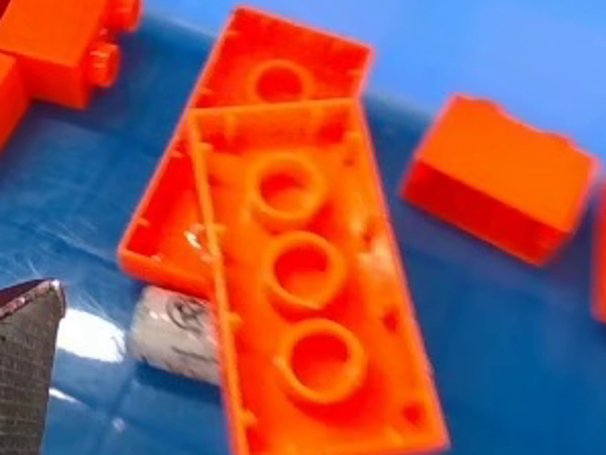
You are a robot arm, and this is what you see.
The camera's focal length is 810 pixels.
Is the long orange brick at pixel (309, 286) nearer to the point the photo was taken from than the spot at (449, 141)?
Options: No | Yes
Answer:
Yes
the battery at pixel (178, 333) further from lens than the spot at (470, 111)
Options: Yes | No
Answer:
No
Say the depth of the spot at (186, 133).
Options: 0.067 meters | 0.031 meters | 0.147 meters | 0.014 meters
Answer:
0.147 meters
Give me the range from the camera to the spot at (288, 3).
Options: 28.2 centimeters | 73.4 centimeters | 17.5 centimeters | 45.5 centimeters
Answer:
17.5 centimeters
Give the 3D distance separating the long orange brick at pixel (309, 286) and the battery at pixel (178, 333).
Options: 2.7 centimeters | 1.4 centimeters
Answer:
2.7 centimeters
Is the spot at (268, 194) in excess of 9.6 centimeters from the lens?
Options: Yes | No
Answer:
Yes
